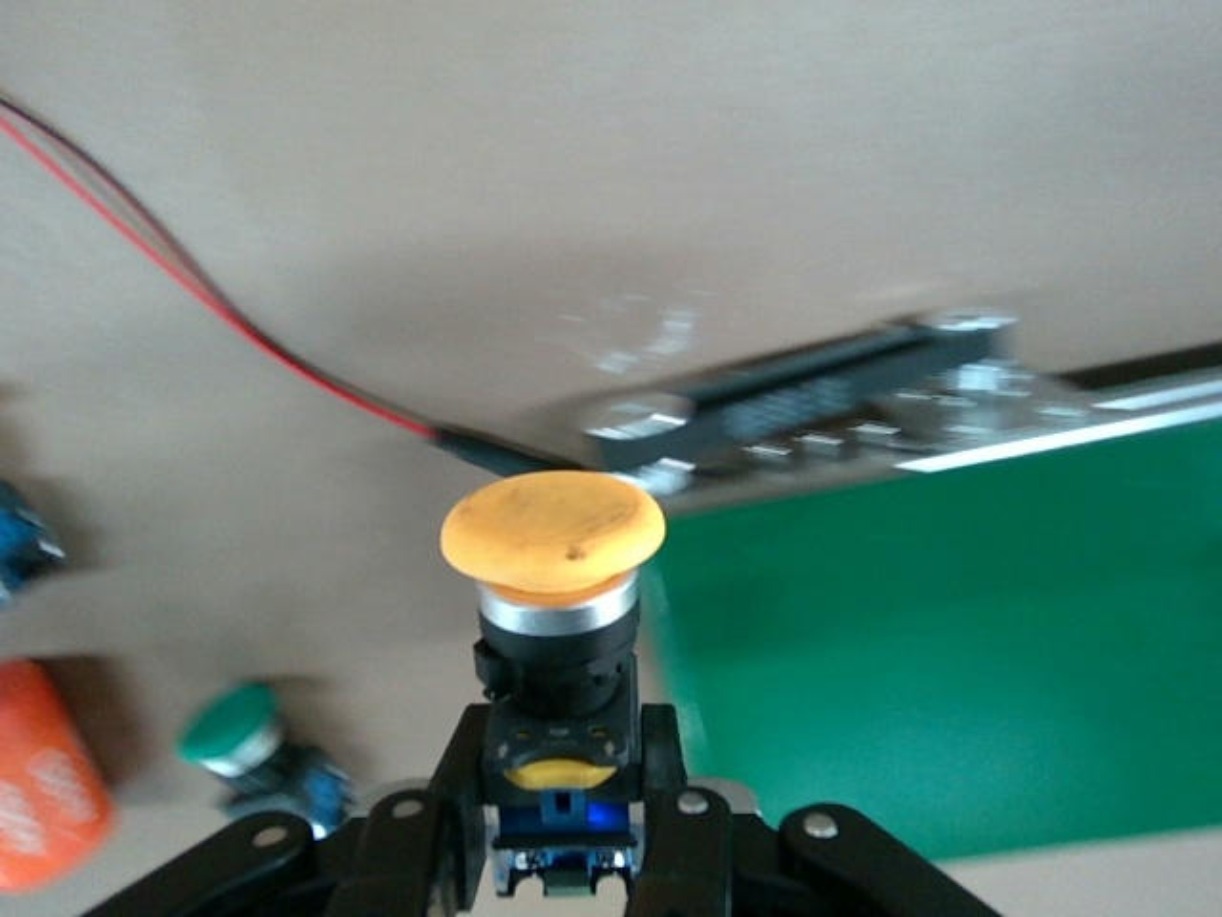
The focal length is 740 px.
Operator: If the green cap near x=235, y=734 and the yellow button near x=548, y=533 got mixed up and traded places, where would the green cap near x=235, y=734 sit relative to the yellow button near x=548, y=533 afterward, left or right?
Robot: right
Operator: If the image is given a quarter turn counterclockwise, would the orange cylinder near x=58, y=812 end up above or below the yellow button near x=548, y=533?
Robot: below
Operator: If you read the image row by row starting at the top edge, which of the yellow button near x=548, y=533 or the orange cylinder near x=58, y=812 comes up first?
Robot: the yellow button
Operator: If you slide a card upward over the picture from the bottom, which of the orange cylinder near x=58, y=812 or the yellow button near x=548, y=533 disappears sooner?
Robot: the orange cylinder
